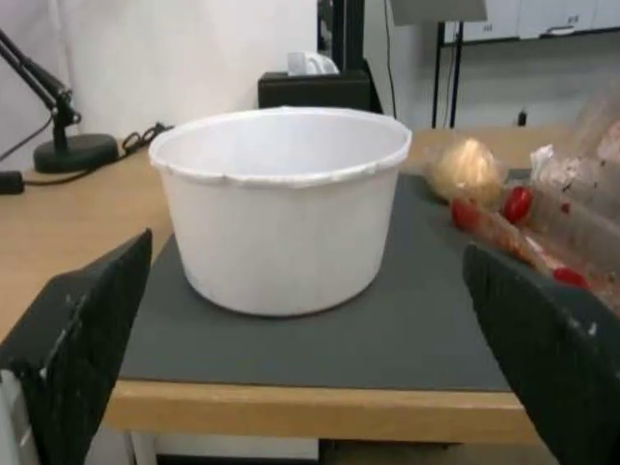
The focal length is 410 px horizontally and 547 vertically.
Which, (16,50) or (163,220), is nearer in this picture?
(163,220)

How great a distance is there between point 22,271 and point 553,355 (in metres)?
0.457

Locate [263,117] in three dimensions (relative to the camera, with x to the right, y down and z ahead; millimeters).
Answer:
(-53, -97, 456)

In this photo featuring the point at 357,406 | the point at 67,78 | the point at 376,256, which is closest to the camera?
the point at 357,406

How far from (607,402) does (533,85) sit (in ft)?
11.196

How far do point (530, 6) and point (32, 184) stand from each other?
3027 mm

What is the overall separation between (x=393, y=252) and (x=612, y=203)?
0.581ft

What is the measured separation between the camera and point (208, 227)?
0.288 m

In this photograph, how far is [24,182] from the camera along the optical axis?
585mm

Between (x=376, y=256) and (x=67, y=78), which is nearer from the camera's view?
(x=376, y=256)

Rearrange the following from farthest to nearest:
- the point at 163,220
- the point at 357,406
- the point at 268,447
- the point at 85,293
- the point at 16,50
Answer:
the point at 268,447 → the point at 16,50 → the point at 163,220 → the point at 357,406 → the point at 85,293

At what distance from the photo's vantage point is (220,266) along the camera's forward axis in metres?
0.298

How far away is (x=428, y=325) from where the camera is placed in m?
0.308

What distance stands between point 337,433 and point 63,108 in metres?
0.671

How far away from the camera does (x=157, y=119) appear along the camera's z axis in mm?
865

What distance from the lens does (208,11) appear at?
0.809m

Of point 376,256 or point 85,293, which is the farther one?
point 376,256

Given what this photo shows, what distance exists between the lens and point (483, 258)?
118 millimetres

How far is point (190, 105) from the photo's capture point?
0.858 metres

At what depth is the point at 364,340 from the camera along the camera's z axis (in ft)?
0.965

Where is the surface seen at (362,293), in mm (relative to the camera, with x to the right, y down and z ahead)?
(44, 38, 341)

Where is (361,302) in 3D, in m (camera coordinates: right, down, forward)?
(0.042, 0.043, 0.332)

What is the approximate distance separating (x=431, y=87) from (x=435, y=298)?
2.901 metres
